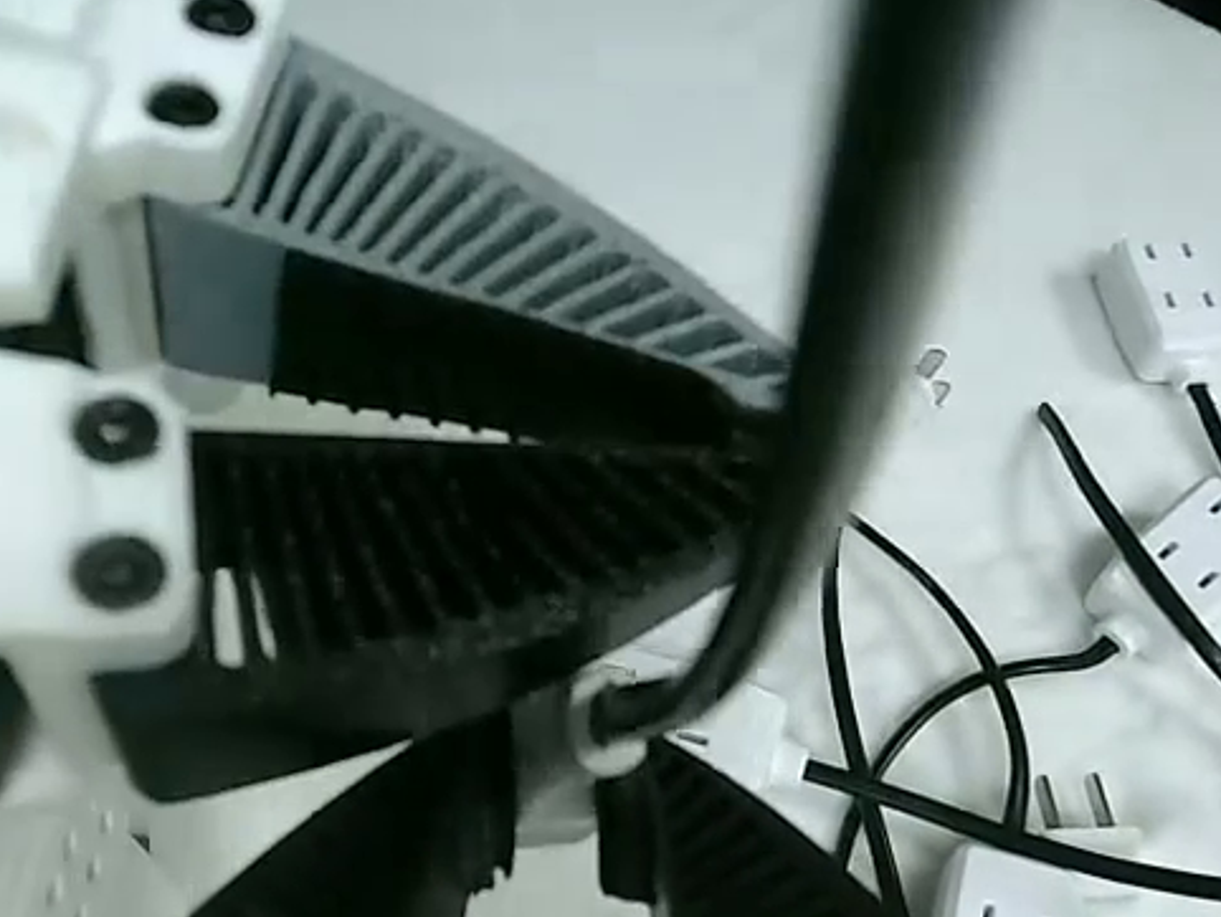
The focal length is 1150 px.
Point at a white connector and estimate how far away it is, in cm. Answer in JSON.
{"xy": [1161, 300], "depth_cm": 35.9}
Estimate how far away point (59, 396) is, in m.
0.08
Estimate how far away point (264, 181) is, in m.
0.10
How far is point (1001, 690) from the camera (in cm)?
28.9
